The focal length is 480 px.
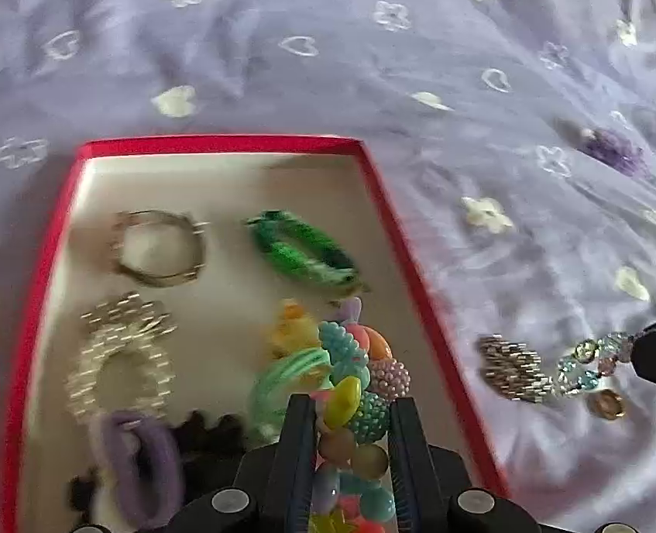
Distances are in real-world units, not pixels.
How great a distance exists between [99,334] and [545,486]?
0.241 meters

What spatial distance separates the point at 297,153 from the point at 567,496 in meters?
0.292

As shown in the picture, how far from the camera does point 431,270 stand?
31.2 cm

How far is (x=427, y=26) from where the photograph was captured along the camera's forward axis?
0.525 m

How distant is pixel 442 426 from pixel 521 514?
153 mm

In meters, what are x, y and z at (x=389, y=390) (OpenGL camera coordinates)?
(0.016, -0.032, -0.120)

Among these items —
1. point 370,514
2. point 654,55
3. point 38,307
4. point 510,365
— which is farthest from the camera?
point 654,55

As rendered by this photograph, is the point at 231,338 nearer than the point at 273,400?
No

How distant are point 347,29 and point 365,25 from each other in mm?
27

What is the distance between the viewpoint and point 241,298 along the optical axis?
0.876 ft

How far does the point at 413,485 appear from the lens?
0.083 meters

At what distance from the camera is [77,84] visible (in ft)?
1.203

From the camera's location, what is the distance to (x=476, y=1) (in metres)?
0.532

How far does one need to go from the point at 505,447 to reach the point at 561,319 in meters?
0.121

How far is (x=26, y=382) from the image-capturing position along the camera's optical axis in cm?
18.7

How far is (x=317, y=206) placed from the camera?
331 mm

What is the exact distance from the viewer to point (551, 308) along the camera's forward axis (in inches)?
12.18

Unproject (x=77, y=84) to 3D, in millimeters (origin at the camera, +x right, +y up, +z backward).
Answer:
(-226, 165, -366)

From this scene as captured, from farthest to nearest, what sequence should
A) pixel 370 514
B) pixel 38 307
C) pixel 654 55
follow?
pixel 654 55 → pixel 38 307 → pixel 370 514

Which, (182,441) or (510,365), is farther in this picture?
(510,365)

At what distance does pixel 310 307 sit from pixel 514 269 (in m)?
0.158

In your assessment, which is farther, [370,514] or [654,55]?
[654,55]

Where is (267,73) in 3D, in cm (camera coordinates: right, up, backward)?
(-5.8, 18.1, -42.3)
